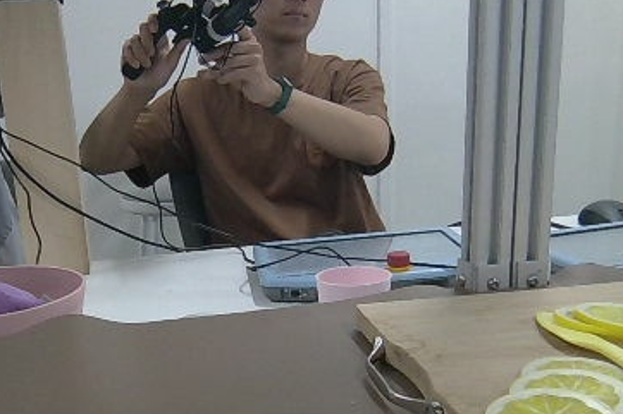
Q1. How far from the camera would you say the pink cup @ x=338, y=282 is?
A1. 0.824 metres

